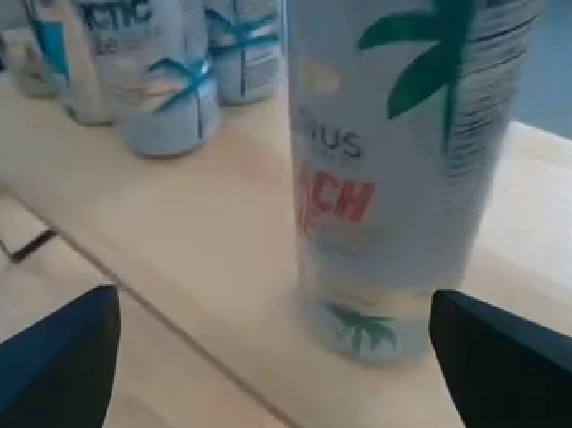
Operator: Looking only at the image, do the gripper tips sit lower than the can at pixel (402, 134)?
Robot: yes
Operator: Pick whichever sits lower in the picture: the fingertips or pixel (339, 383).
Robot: pixel (339, 383)
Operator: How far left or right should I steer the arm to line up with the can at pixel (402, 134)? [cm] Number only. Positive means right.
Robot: 2.6
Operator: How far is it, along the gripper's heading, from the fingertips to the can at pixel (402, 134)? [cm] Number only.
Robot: 2.3
